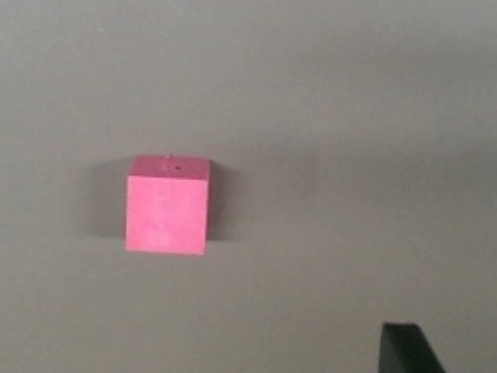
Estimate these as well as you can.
### Would the pinkish-red cube located at (x=166, y=208) make it through a 3 cm-wide passage? Reply YES or NO.
NO.

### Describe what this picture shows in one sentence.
A bright pink cube sits on a plain grey surface, with a dark gripper tip poking in at the bottom right edge.

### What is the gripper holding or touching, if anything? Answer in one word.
Nothing

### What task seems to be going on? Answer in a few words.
Probably approaching a block to pick up

